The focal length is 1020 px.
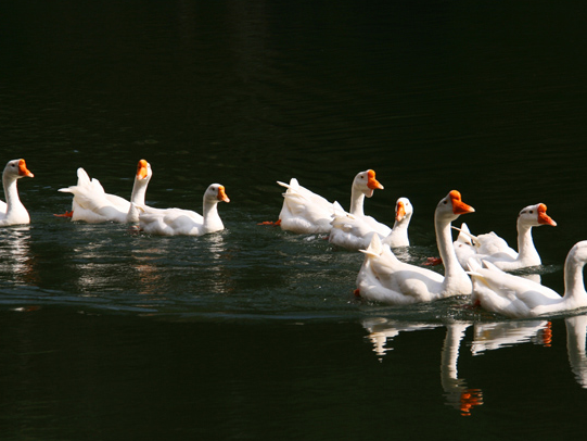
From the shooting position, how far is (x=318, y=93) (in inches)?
1130

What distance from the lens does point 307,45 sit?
38775mm

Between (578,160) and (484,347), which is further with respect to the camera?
(578,160)

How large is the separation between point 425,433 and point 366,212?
963cm

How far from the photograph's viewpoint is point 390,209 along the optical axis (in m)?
17.7

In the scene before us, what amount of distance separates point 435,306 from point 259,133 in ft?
42.2

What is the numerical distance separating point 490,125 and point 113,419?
16.6 metres

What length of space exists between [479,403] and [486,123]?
1575 centimetres

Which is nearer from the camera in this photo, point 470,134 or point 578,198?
point 578,198

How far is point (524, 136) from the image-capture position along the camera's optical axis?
72.6 feet

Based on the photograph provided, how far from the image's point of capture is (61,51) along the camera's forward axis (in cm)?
3964

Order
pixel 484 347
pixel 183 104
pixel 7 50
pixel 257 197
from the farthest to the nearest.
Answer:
pixel 7 50 → pixel 183 104 → pixel 257 197 → pixel 484 347

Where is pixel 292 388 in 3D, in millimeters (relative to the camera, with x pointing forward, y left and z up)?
(9206, 10, -1514)

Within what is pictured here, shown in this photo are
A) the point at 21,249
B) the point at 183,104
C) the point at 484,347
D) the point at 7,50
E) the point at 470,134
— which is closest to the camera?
the point at 484,347

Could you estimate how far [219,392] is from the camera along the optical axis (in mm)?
9136

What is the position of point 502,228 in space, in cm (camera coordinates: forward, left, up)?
(1576, -322, -13)

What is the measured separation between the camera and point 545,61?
31499 millimetres

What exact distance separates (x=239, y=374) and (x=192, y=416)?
1039 millimetres

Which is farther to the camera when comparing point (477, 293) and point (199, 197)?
point (199, 197)

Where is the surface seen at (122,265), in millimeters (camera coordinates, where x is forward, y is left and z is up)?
(14233, 2401, -631)

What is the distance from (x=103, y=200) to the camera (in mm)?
17040

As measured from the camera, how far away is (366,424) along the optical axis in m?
8.46

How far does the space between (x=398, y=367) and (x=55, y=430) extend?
128 inches
